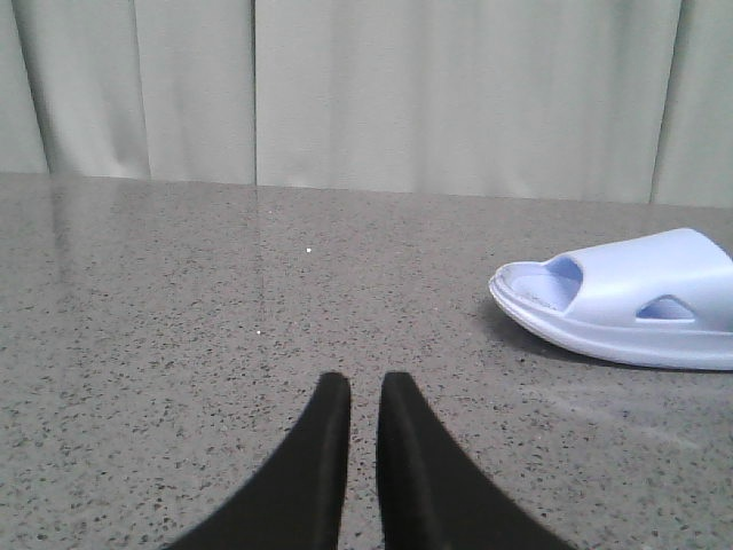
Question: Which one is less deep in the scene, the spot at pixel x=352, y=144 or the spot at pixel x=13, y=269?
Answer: spot at pixel x=13, y=269

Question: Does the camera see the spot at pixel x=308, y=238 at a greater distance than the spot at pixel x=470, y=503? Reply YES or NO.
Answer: YES.

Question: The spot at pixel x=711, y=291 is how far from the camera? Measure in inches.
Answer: 11.9

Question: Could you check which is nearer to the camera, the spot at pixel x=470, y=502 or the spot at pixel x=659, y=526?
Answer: spot at pixel x=470, y=502

